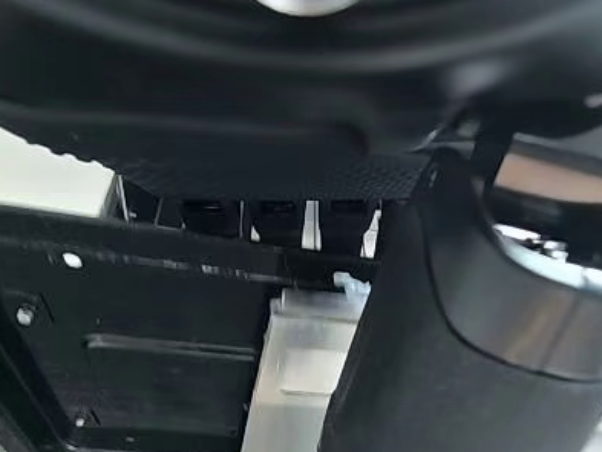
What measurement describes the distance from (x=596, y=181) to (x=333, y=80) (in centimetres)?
3.5

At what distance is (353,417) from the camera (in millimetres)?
73

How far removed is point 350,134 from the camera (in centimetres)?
6.0

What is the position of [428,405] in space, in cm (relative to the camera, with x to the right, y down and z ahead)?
(1.8, 2.5, 6.3)

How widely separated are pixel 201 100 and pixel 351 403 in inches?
2.00

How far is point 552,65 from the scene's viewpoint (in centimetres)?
5.0

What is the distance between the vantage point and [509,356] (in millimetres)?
56

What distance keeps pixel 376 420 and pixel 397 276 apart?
0.024m

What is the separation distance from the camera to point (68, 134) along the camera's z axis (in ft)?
0.207

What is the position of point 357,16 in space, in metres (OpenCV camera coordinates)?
(0.006, -0.021, 0.049)

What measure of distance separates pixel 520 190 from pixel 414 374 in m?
0.028

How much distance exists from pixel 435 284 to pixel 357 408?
2.7 cm

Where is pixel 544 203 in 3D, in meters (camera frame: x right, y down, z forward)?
(0.031, -0.003, 0.059)

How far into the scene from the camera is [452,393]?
60mm

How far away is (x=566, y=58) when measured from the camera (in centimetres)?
5.0

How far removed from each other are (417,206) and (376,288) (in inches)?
0.58

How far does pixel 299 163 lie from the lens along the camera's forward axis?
7.3 cm

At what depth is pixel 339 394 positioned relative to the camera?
79 mm
